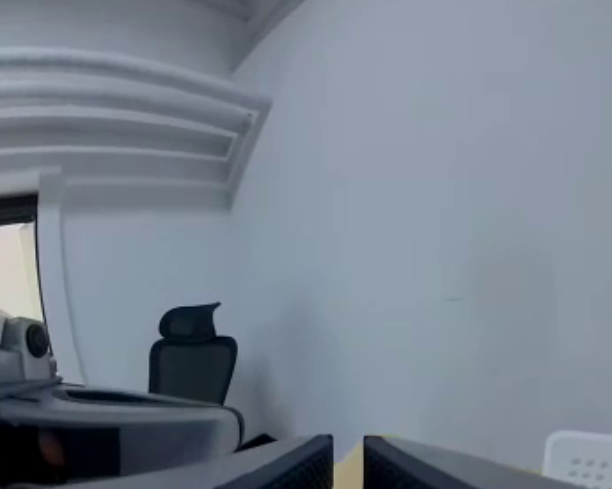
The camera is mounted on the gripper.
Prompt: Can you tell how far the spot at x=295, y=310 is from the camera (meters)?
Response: roughly 1.237 m

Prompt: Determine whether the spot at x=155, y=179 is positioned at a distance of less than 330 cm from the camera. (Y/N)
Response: Y

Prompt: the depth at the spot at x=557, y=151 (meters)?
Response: roughly 0.498 m

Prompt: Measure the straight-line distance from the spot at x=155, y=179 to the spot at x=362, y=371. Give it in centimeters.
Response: roughly 148.9 cm

